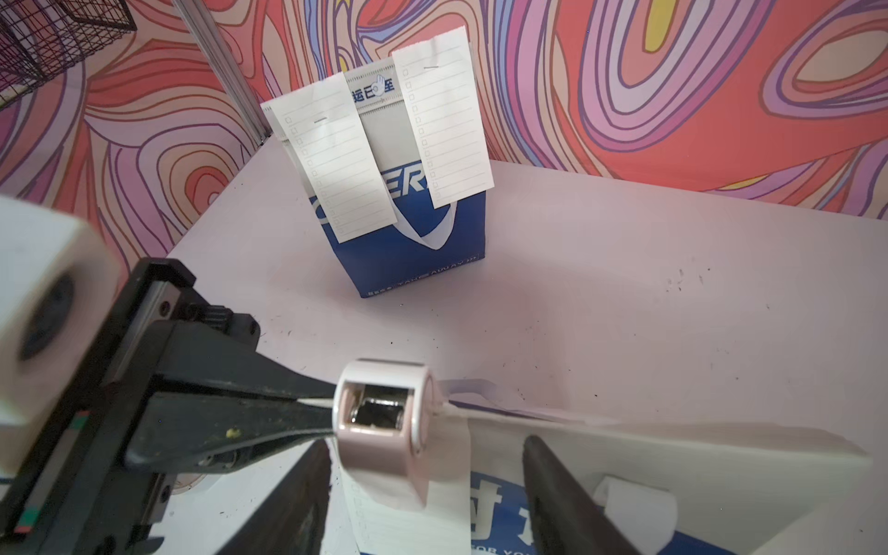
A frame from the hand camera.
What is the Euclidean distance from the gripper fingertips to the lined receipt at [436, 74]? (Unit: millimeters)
around 311 millimeters
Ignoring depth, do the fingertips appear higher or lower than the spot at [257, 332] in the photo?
lower
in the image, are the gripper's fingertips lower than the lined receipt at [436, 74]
yes
